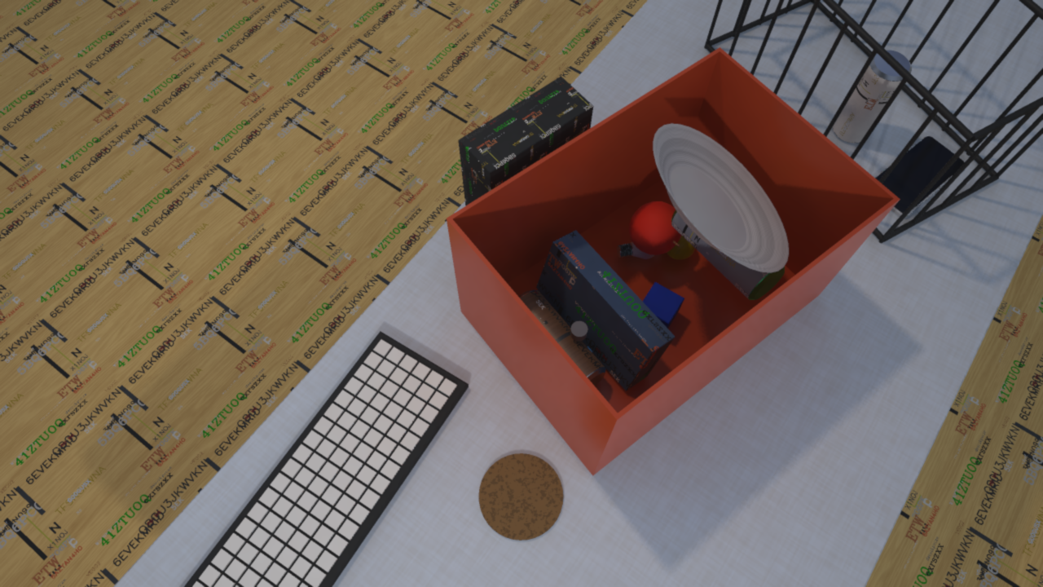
<question>Tell me the distance from the camera to the box at (603, 310). Answer in cm. Just the number.</question>
<answer>82.6</answer>
<question>Give me the depth of the phone at (919, 173). Answer in cm. Just the number.</question>
<answer>101.1</answer>
<question>i need the depth for the cap at (578, 331)
Answer in cm. Just the number.</question>
<answer>83.3</answer>
<question>How far away does the keyboard at (336, 474) sit from the point where this was shot? Answer in cm. Just the number.</question>
<answer>81.3</answer>
<question>By how much does the camera's distance to the spot at pixel (340, 320) exceed its distance to the spot at pixel (541, 275)? Answer in cm. Just the number.</question>
<answer>68.5</answer>
<question>Distance of the spot at pixel (208, 202) from the lens? Answer in cm. Just the number.</question>
<answer>172.0</answer>
<question>I'd like the distance from the camera to the spot at pixel (564, 229). Answer in cm. Just the number.</question>
<answer>92.2</answer>
